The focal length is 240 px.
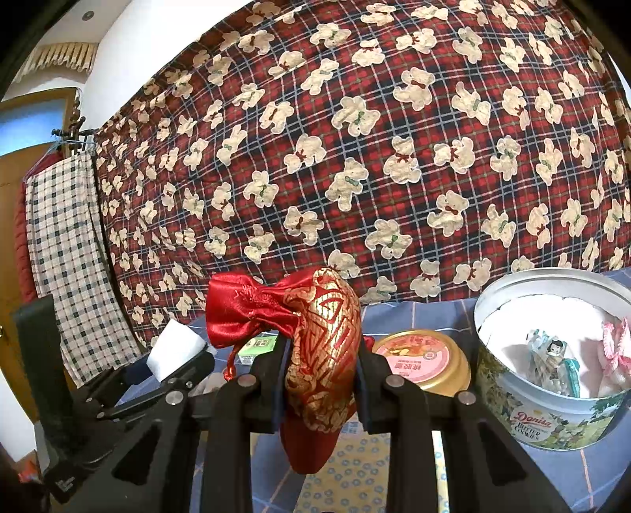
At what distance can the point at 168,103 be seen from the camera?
0.423 m

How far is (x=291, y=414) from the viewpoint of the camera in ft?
0.273

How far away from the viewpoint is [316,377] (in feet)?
0.269

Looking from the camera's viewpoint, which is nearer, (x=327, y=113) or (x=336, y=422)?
(x=336, y=422)

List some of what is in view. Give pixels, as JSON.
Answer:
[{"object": "small green box", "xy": [258, 347]}, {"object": "open cookie tin", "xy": [552, 399]}]

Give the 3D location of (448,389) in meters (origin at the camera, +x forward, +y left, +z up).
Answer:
(0.166, -0.110, -0.100)

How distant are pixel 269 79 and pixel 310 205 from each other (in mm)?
279

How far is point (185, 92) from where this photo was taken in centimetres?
39.8

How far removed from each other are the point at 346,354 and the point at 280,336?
0.031m

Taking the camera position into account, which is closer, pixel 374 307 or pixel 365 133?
pixel 365 133

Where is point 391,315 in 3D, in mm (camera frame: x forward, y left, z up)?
(393, -123, -73)

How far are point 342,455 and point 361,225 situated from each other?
1.082ft

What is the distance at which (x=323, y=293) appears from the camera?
9.8 cm

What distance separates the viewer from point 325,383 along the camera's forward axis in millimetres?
81

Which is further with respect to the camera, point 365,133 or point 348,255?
point 348,255

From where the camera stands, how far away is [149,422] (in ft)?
0.163

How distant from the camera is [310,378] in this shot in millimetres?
82

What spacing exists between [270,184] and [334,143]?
0.441 feet
